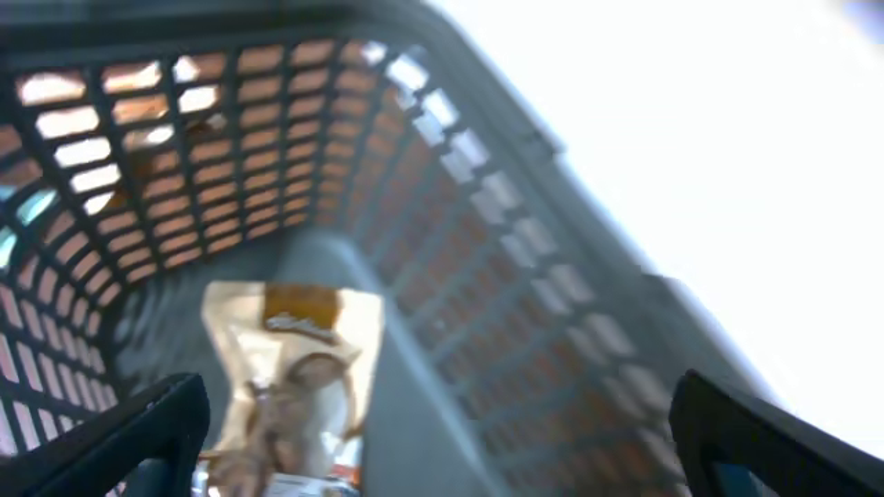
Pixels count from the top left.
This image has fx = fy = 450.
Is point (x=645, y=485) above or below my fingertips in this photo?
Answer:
below
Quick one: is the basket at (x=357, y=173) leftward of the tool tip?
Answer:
yes
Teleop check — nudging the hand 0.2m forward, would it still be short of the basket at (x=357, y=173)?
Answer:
yes
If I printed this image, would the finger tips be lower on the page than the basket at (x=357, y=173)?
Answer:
yes
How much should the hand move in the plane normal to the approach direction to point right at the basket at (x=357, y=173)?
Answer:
0.068m to the left, then 0.026m down
